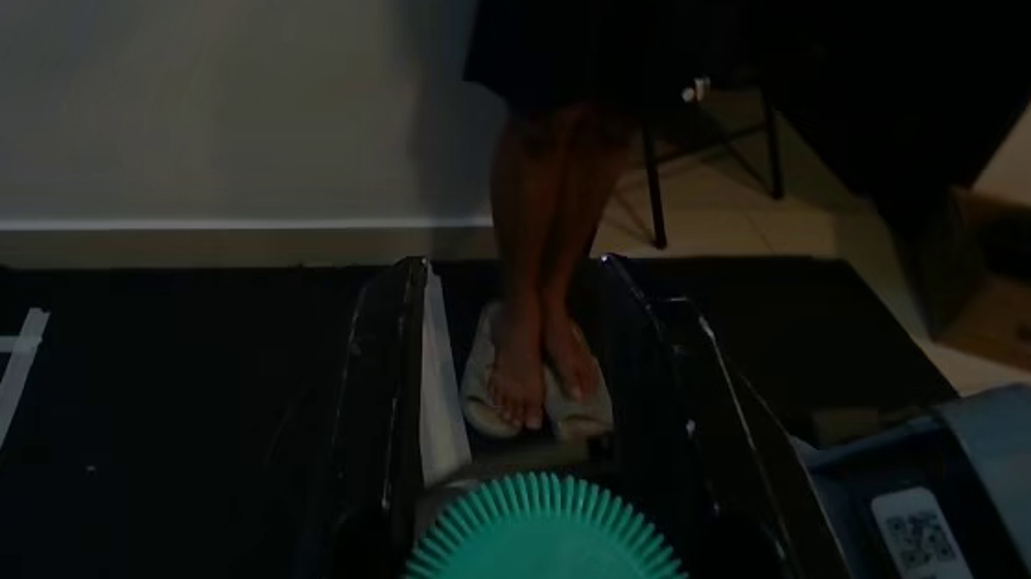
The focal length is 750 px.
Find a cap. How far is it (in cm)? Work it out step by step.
Location: (548, 567)
Endpoints: (412, 555), (674, 555)
Span in the image = 674 - 412 = 262 px
Real span ≈ 2.5 cm
Depth = focal length × real span / span in the image = 750 × 2.5 / 262 = 7.2 cm
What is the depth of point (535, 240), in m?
1.17
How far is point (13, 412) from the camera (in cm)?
112.0
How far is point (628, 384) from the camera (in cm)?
8.9
